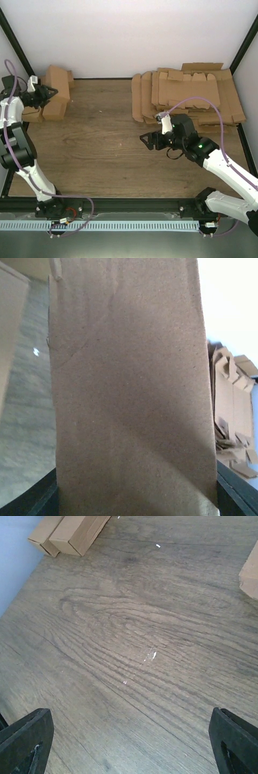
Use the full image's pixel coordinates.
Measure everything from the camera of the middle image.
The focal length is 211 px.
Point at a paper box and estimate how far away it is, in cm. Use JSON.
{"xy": [131, 392], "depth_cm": 7.3}
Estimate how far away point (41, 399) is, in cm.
25.7
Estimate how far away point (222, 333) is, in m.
0.572
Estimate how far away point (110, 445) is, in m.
0.071
